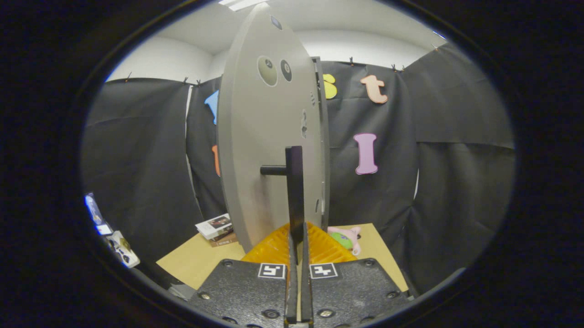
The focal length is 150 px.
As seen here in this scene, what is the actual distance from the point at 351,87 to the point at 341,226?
0.997 meters

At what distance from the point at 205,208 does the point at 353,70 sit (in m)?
1.636

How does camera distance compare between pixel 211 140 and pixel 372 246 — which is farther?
pixel 211 140

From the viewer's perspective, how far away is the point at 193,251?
1.643 feet

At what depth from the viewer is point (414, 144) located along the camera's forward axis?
0.712 m

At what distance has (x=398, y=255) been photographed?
70.9 centimetres

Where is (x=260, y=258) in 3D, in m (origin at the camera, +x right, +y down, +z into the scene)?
(-0.025, 0.074, 0.079)

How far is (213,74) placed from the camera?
941mm

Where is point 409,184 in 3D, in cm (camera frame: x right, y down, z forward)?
(74.3, 14.3, 74.8)

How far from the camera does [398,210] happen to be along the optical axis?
2.555 ft

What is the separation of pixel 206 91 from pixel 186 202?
3.377ft

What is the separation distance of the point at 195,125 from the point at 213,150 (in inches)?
12.72

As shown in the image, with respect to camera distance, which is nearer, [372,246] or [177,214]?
[372,246]

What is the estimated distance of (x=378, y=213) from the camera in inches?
31.96

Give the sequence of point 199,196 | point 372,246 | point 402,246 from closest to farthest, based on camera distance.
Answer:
point 372,246 → point 402,246 → point 199,196

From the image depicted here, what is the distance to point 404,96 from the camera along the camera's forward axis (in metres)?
0.680

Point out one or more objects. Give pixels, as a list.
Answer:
- short round black post (273,170)
- shoe cabinet door (265,136)

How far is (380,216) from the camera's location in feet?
2.660
